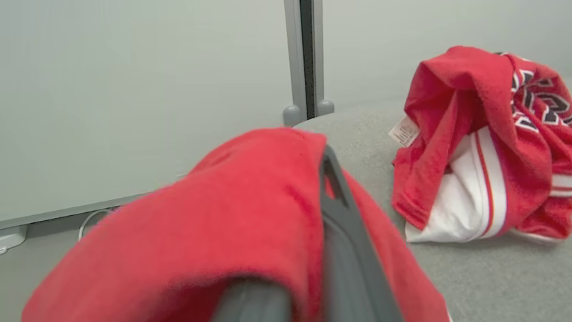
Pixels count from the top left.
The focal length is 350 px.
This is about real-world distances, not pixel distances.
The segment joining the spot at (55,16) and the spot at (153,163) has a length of 33.3 centimeters.
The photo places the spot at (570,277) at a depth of 23.6 centimeters.
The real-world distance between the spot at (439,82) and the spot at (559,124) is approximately 9.7 centimeters.
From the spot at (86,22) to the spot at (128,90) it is 13.8 centimeters.
